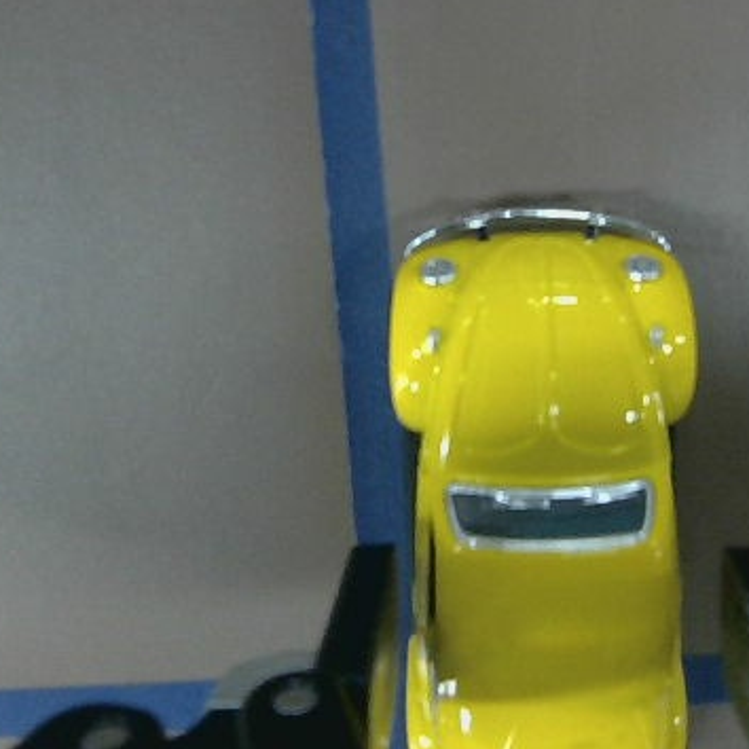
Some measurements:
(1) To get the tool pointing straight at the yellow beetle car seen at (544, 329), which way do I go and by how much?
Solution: left by 0.3 centimeters, up by 4.7 centimeters
